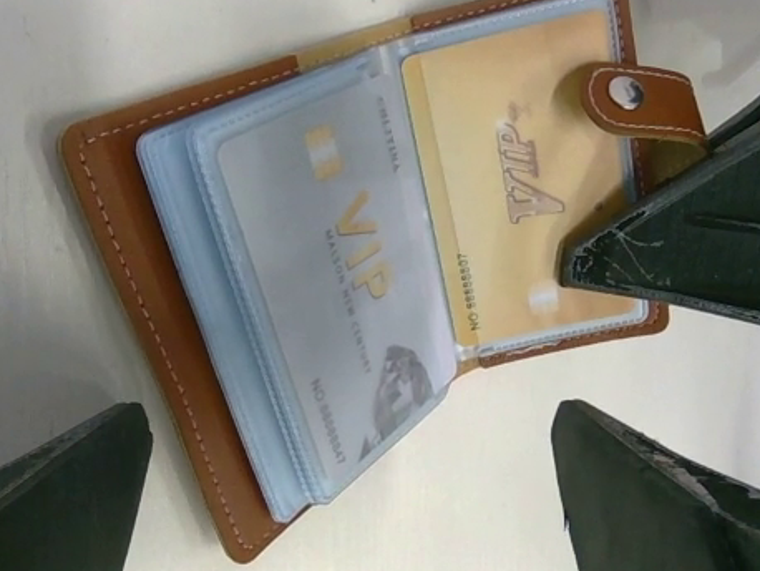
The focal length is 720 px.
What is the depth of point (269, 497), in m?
0.167
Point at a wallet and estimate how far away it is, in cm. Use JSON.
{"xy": [337, 198], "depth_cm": 16.6}
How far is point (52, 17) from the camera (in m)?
0.129
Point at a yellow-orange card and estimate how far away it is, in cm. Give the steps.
Position in the image: (523, 165)
Edges: (503, 32), (565, 331)
Apparent span = sqrt((565 - 503)**2 + (331 - 32)**2) = 305 px
Actual span ~ 8.5 cm
Depth = focal length * actual span / apparent span = 720 * 8.5 / 305 = 20.1 cm
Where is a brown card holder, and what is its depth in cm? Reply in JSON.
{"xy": [98, 140], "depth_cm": 13.4}
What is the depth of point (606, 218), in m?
0.202
